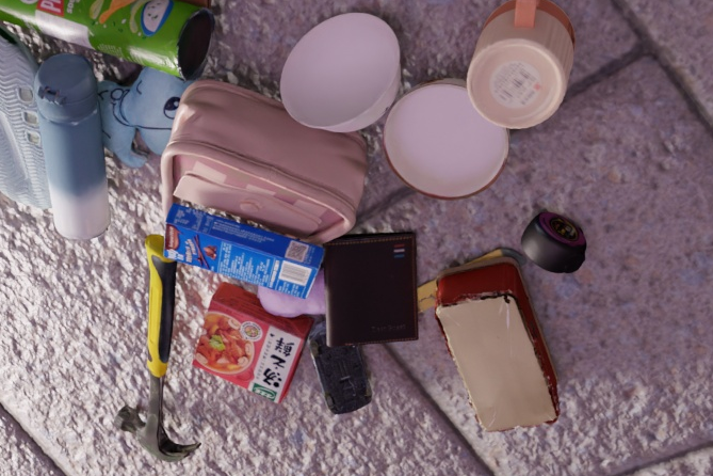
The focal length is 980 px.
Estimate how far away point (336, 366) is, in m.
1.058
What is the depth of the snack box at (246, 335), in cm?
111.0
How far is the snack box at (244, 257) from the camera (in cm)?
98.6
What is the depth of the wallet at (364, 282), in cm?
101.1
